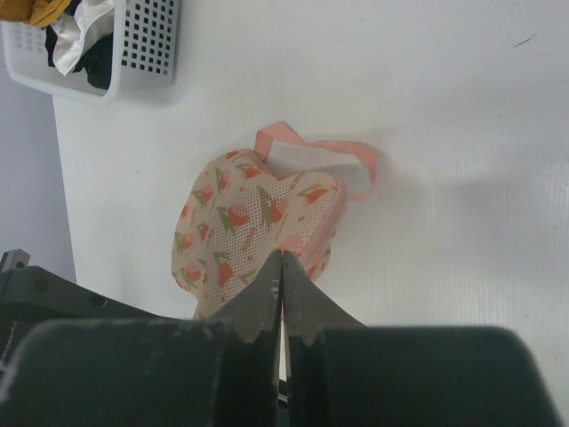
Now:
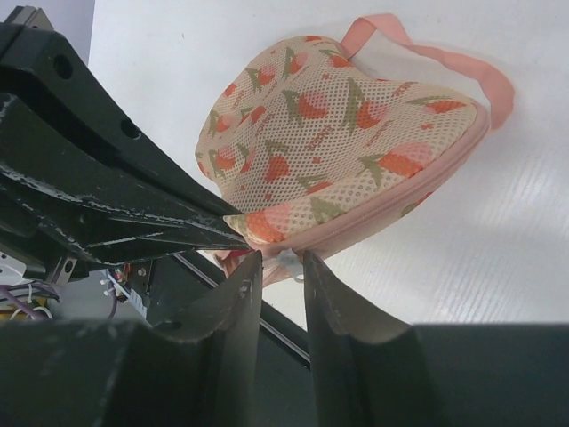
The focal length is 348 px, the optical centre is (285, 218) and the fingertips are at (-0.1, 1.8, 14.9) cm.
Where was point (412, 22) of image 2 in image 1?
[298, 125]
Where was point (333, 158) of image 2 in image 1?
[260, 253]
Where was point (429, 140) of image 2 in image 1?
[301, 232]
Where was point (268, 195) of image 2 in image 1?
[222, 297]
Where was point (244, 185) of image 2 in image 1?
[206, 293]
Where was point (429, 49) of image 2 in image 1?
[317, 142]
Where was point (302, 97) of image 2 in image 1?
[230, 210]
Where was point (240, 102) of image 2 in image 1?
[194, 220]
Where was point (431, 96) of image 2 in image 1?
[310, 186]
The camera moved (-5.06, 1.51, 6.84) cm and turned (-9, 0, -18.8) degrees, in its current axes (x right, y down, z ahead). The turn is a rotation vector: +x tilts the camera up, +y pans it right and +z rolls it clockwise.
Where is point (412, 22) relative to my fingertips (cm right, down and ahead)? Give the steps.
In image 1: (298, 125)
Lens distortion: small
Corrected for the turn = (298, 125) rotated by (9, 0, 18.8) degrees = (339, 74)
Parallax in x = 339 - 412 = -73 px
Pixels from centre = 339 - 285 = 54 px
Depth = (focal length * move right - pixels from centre * move ahead) / parallax = (348 * (-5.06) - 54 * 6.84) / (-73) = (-1760.88 - 369.36) / (-73) = -2130.24 / (-73) = 29.2 cm
Right of the camera ≈ 10.8 cm
Down from the camera ≈ -16.6 cm
Offset = (right, down, depth) - fingertips = (10.8, -16.6, 29.2) - (-0.1, 1.8, 14.9) = (10.9, -18.4, 14.3) cm
Would the fingertips close on that exact spot? no
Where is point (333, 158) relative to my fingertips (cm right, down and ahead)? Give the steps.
In image 1: (260, 253)
Lens distortion: small
Corrected for the turn = (260, 253) rotated by (9, 0, 18.8) degrees = (259, 189)
Parallax in x = 259 - 333 = -74 px
Pixels from centre = 259 - 285 = -26 px
Depth = (focal length * move right - pixels from centre * move ahead) / parallax = (348 * (-5.06) - (-26) * 6.84) / (-74) = (-1760.88 - (-177.84)) / (-74) = -1583.04 / (-74) = 21.4 cm
Right of the camera = (x - centre x) * depth / focal length = (333 - 285) * 21.4 / 348 = 3.0 cm
Down from the camera = (y - centre y) * depth / focal length = (158 - 218) * 21.4 / 348 = -3.7 cm
Offset = (right, down, depth) - fingertips = (3.0, -3.7, 21.4) - (-0.1, 1.8, 14.9) = (3.1, -5.5, 6.5) cm
Would the fingertips close on that exact spot? no
